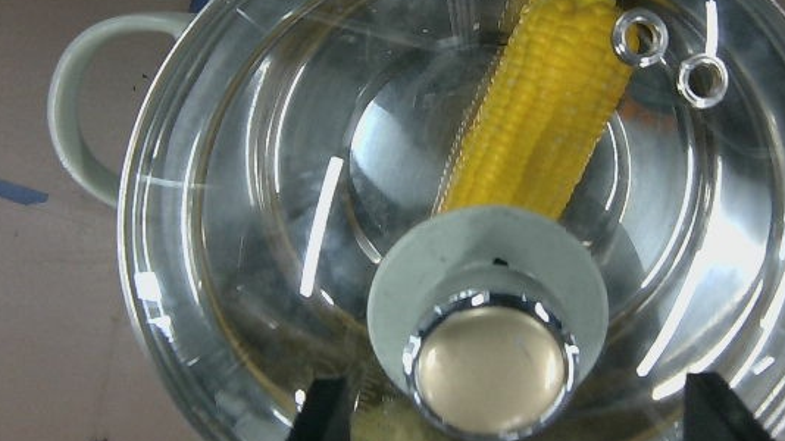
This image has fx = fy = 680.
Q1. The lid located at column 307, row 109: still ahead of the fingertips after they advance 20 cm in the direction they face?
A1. No.

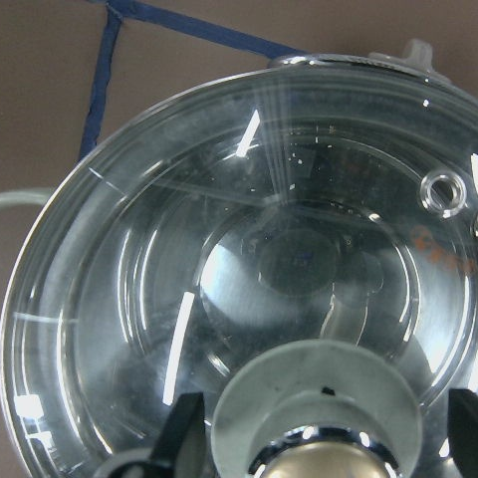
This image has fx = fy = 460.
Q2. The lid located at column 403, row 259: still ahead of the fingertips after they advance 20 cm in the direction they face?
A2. No.

